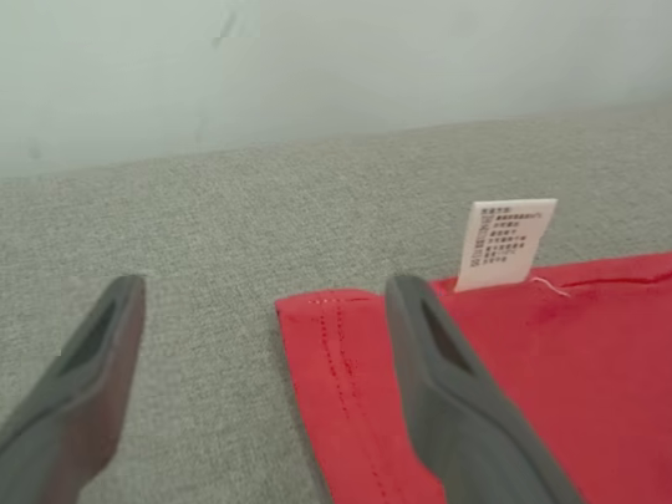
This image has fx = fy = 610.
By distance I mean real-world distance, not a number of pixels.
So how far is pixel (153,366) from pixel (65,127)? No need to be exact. 9 inches
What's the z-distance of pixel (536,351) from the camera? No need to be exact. 7 inches
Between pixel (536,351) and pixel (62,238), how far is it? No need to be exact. 6 inches
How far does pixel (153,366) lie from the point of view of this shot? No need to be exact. 6 inches
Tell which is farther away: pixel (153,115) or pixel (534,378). pixel (153,115)
